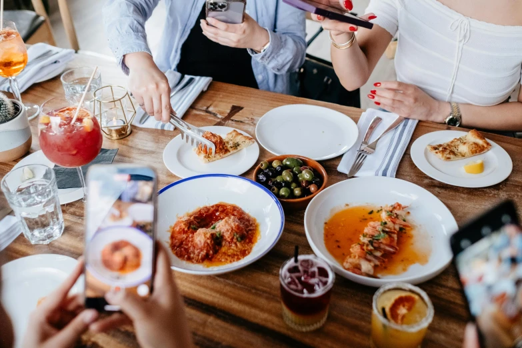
depth at the red cocktail drink at x=306, y=292: 0.74 m
depth at the white cloth napkin at x=384, y=145: 1.09 m
depth at the striped napkin at x=176, y=99: 1.24 m
depth at the dark smartphone at x=119, y=233: 0.66 m
depth at point x=381, y=183: 0.98 m
depth at the round white plate at x=381, y=197: 0.97 m
closer: point x=388, y=119 or point x=111, y=197: point x=111, y=197
the round white plate at x=381, y=197 to the red cocktail drink at x=306, y=292 dist: 0.29 m
